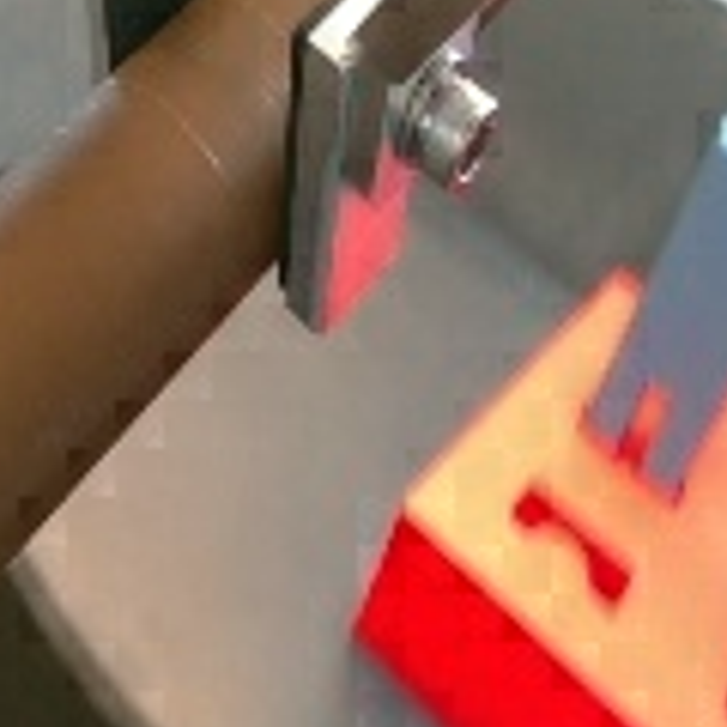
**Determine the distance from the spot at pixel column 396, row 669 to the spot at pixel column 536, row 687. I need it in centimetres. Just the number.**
5.1

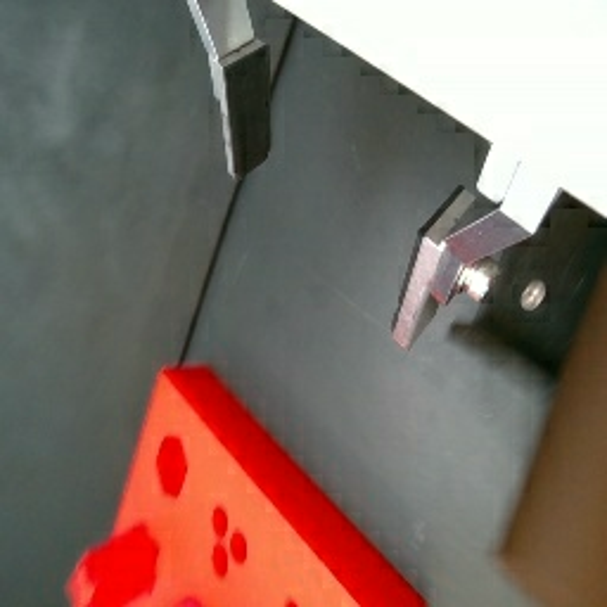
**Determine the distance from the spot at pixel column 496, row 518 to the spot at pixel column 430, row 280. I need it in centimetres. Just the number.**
16.7

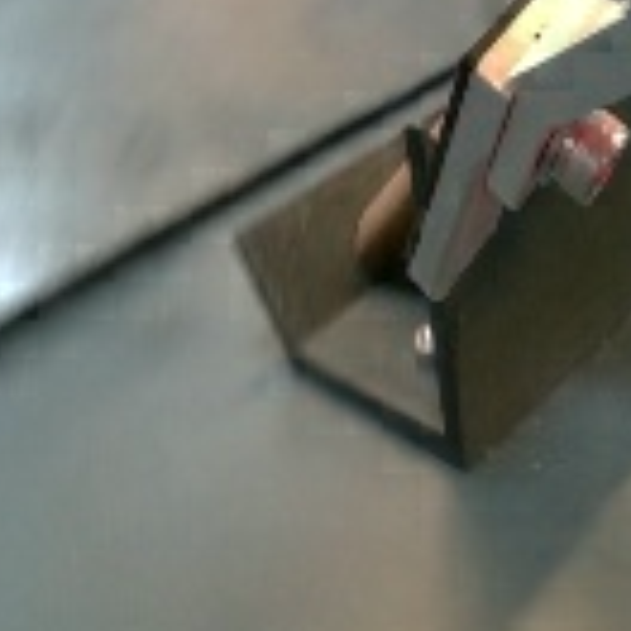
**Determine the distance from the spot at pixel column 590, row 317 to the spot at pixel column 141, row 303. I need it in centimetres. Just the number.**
20.0

